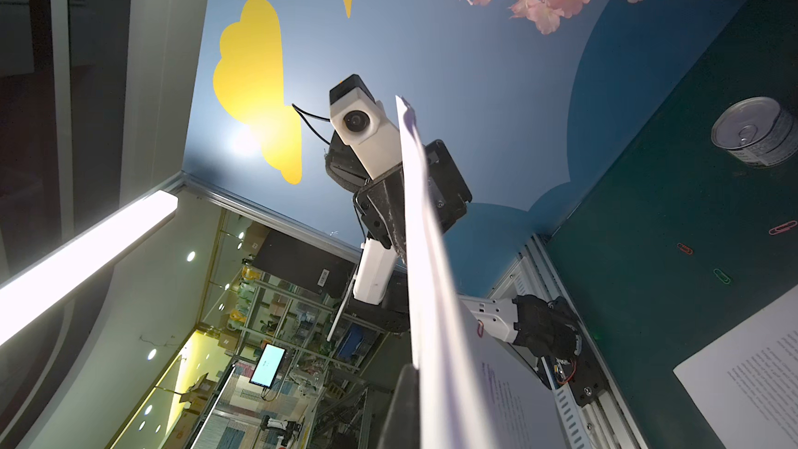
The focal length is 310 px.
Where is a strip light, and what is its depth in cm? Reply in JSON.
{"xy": [67, 267], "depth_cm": 52.6}
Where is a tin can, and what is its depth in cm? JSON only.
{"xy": [757, 131], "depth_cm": 42.8}
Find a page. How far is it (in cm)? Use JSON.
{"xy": [770, 383], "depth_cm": 36.7}
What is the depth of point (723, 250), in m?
0.463
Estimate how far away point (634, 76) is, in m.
0.687
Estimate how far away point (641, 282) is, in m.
0.562
